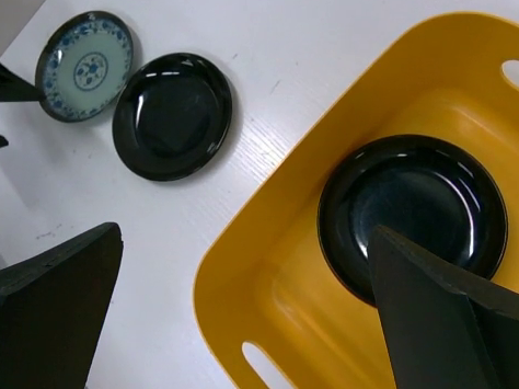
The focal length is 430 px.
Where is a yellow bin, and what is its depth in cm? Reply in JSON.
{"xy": [267, 290], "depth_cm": 41.4}
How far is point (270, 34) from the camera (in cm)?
47.6
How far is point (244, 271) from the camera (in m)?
0.39
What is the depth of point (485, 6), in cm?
40.8
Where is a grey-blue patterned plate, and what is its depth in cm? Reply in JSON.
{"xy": [85, 70], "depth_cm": 54.8}
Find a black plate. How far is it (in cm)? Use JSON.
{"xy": [416, 185], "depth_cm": 36.4}
